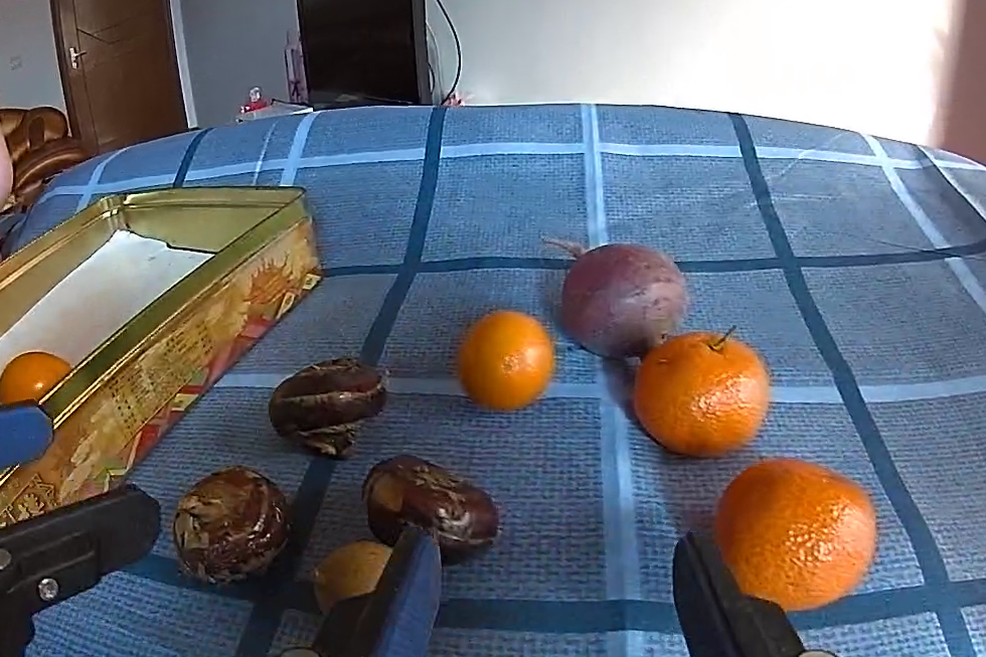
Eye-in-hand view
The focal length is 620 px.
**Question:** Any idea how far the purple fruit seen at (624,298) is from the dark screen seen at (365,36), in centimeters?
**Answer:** ~191.9 centimeters

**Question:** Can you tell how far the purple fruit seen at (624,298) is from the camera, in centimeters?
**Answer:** It's about 23.7 centimeters away.

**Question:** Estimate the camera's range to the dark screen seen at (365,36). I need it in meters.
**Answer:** Approximately 1.690 meters.

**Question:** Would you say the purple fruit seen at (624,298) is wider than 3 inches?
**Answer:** no

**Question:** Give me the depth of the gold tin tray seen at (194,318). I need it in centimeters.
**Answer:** About 23.3 centimeters from the camera.

